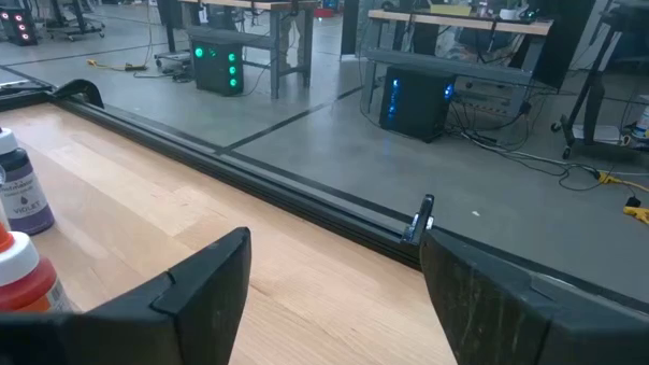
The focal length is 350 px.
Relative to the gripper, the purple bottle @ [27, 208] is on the left.
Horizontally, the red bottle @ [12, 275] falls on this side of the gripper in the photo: left
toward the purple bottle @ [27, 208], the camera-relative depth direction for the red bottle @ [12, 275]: farther
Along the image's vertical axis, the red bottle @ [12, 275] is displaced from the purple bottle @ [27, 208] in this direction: down.
